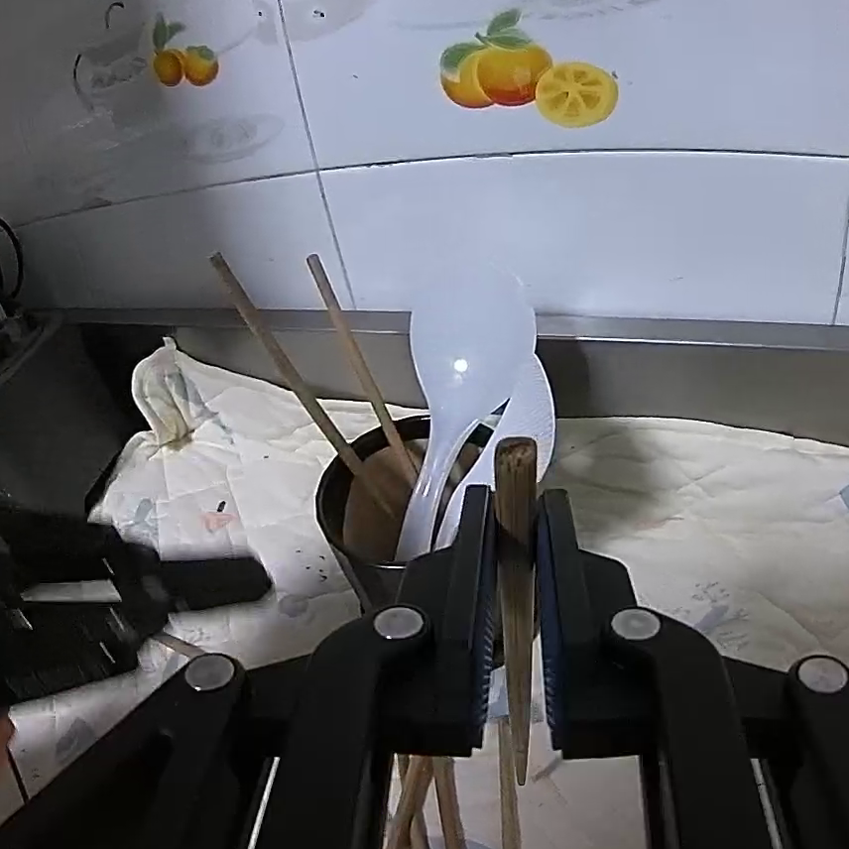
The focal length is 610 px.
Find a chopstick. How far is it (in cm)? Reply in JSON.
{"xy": [317, 271], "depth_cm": 33.5}
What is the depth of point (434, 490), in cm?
30.8
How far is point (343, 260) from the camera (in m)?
0.416
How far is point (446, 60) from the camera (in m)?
0.317
